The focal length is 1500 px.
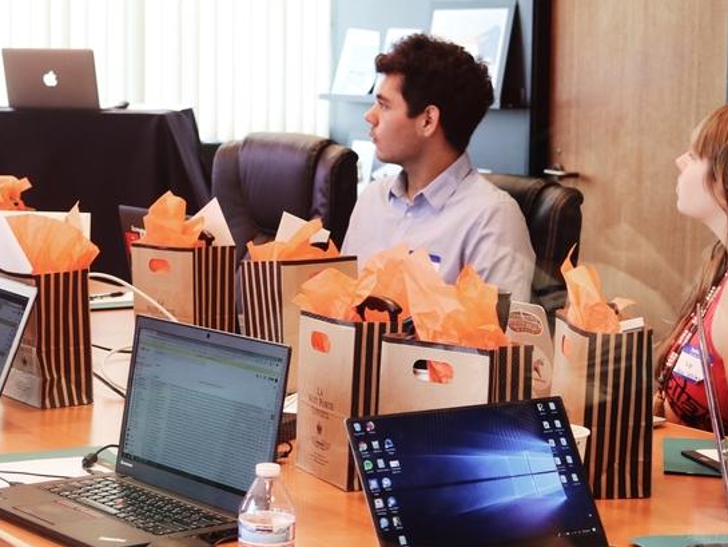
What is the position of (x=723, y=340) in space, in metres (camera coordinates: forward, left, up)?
(2.68, -0.61, -0.11)

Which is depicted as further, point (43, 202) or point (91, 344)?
point (43, 202)

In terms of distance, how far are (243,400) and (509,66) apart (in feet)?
12.5

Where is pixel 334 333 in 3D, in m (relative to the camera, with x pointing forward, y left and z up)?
(2.12, 0.04, -0.08)

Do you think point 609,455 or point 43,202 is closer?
point 609,455

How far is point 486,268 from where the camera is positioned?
11.4 feet

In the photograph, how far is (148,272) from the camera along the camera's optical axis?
2.92m

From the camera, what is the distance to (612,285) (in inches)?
137

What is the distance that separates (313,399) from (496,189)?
151 cm

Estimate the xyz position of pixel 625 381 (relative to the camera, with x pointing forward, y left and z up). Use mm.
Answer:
(2140, -358, -149)

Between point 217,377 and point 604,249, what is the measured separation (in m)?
2.59

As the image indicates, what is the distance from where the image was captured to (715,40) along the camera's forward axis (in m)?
4.39

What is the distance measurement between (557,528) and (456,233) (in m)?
1.69

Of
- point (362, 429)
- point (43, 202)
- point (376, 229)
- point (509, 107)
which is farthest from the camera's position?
point (509, 107)

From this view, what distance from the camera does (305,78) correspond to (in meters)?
6.53

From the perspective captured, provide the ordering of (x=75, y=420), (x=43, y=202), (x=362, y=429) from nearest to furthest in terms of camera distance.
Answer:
(x=362, y=429) < (x=75, y=420) < (x=43, y=202)

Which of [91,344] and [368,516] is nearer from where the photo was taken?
[368,516]

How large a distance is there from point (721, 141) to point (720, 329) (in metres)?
0.36

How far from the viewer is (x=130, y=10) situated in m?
6.46

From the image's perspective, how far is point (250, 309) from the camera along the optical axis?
8.87 ft

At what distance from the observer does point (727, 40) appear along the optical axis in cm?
429

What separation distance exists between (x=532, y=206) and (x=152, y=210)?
1040 mm

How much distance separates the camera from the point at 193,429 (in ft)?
6.78
